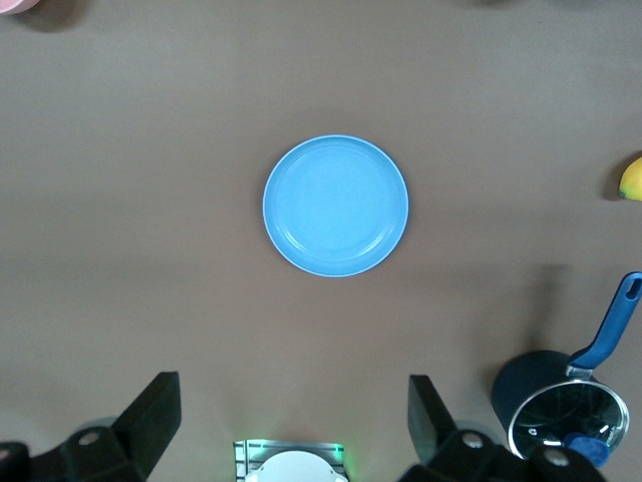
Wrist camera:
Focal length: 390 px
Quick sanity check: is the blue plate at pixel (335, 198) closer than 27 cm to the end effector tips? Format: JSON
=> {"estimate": false}
